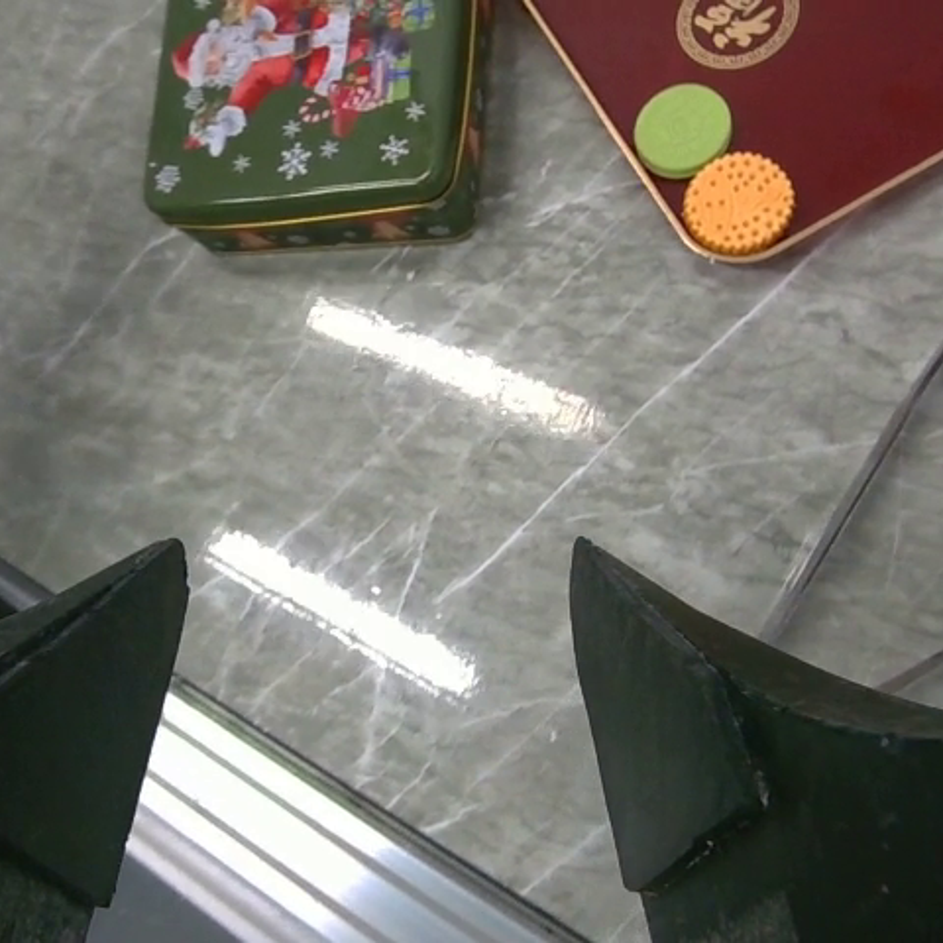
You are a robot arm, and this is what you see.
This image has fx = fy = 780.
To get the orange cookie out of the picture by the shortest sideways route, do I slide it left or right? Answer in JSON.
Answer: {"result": "right"}
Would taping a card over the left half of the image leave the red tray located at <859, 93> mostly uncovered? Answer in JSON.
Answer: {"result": "yes"}
